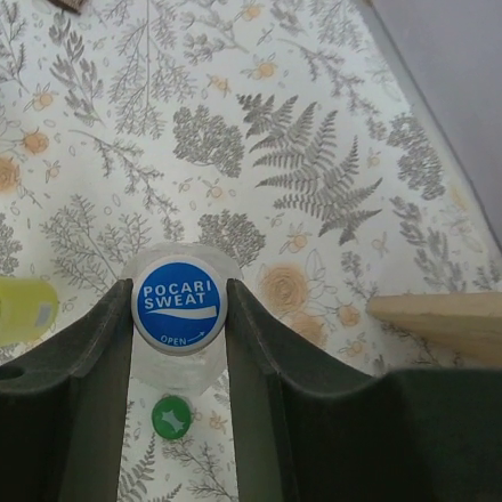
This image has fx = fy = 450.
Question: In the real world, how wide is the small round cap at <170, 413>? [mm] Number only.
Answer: 30

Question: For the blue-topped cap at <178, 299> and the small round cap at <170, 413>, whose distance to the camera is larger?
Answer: small round cap

